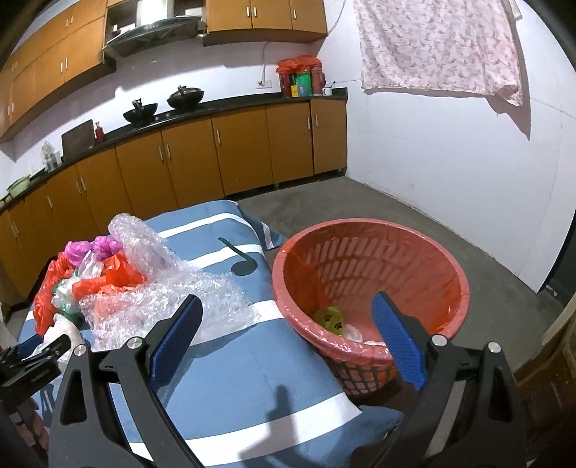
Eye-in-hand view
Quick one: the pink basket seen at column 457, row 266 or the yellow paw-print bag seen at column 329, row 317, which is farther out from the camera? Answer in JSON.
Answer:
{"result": "yellow paw-print bag"}
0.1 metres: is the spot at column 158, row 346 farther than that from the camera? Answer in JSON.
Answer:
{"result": false}
